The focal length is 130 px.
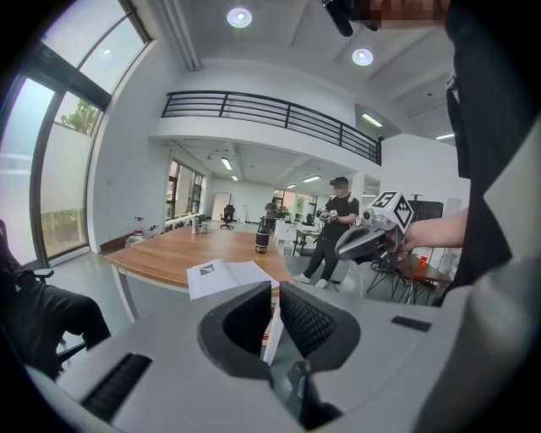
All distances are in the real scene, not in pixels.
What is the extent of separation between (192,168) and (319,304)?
6.196 metres

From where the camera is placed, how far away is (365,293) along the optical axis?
1.556 meters

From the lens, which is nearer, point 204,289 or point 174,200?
point 204,289

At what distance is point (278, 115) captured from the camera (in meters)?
2.579

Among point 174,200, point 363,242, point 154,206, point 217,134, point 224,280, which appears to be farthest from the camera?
point 174,200

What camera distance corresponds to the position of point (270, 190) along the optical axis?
596.7cm

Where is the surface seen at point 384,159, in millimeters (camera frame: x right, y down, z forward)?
(3350, -1766, 2942)

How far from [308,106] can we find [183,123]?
3072mm

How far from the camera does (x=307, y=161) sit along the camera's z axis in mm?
3649

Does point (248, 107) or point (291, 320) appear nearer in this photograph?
point (291, 320)

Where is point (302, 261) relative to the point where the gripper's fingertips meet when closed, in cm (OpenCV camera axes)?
(64.9, 94.4, 266.4)

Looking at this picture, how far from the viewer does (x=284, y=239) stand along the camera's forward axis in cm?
456.8

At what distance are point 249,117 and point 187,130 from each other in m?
1.426

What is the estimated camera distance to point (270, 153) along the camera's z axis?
3.484m

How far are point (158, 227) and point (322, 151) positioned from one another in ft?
15.757

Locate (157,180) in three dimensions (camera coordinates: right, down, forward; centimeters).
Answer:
(-315.0, -101.8, 271.7)

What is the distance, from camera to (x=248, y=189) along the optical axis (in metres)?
5.815

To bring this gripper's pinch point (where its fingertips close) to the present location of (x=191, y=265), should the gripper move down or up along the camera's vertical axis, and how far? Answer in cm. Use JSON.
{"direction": "down", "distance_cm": 18.8}

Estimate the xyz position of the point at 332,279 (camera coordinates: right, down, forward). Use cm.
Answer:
(104.7, 109.0, 201.0)

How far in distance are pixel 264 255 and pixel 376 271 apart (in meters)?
2.989

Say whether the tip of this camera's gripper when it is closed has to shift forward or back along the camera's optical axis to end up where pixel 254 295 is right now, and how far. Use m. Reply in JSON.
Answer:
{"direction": "back", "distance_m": 0.028}

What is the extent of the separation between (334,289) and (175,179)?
565.1 centimetres

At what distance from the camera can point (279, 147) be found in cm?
254.9

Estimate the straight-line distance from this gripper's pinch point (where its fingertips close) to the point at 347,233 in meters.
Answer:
0.233

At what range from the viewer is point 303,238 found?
2.959 m

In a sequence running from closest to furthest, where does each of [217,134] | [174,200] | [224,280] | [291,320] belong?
[291,320] → [224,280] → [217,134] → [174,200]
